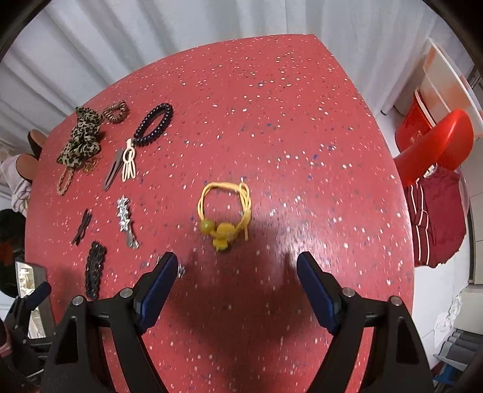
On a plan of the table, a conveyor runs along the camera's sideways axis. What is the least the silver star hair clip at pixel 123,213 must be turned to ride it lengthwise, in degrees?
66 degrees

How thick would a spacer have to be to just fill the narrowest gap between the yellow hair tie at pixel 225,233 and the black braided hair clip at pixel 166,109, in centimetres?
9.9 centimetres

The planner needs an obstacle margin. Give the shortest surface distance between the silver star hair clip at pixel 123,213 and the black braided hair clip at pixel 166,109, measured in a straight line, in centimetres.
6.3 centimetres

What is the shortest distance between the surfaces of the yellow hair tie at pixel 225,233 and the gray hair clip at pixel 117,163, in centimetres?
12.9 centimetres

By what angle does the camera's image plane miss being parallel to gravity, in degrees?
71 degrees

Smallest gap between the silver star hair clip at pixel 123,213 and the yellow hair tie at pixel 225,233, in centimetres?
7.5 centimetres

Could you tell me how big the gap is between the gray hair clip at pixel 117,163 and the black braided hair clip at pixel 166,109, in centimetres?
1.7 centimetres

